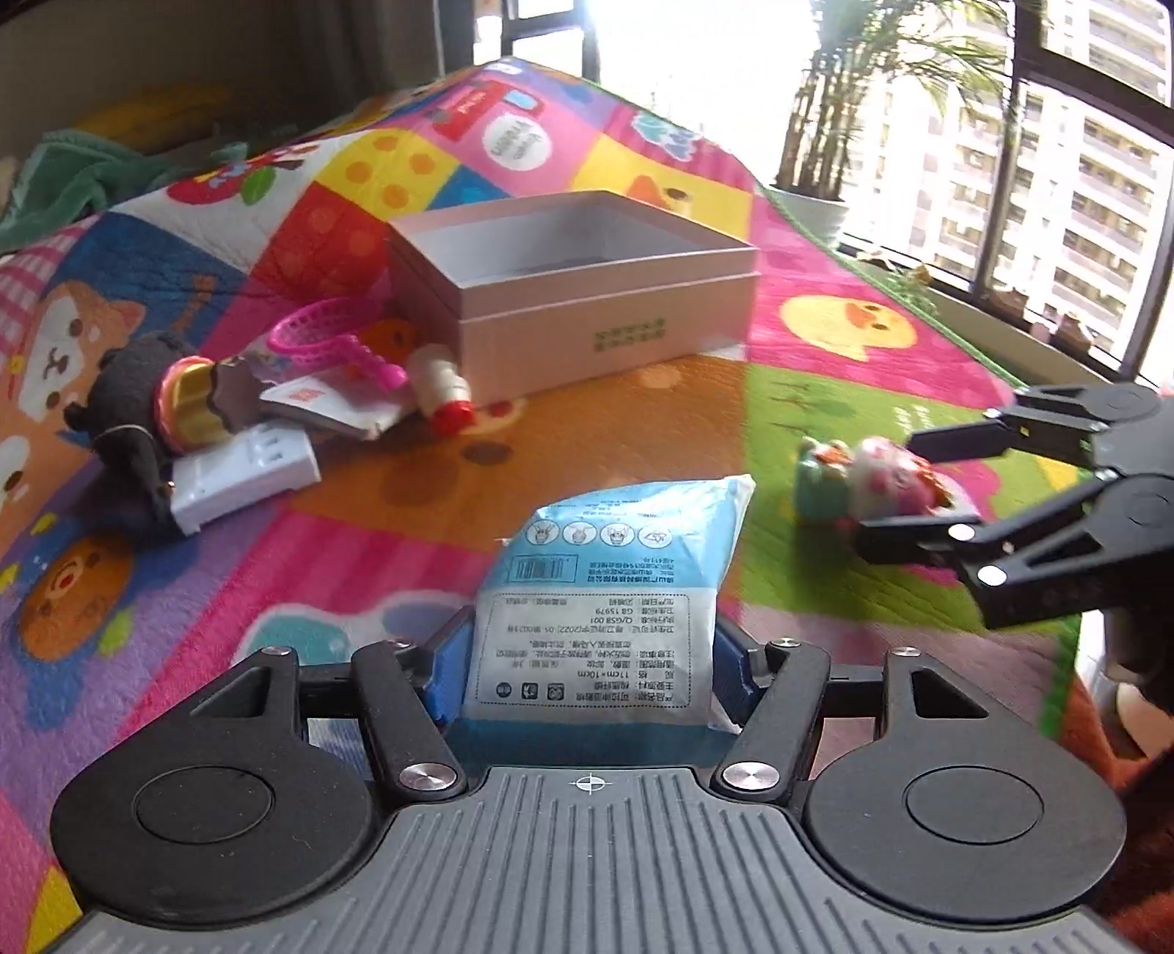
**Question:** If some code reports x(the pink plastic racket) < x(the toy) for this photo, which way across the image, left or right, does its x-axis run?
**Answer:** right

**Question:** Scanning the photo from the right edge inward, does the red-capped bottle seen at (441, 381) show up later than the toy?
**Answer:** yes

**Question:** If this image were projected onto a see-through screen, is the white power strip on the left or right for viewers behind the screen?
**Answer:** right

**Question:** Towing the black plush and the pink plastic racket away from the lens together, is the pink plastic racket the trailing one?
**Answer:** no

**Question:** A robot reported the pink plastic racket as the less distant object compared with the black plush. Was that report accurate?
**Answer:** no

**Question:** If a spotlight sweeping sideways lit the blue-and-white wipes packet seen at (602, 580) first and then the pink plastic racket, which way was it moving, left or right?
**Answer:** left

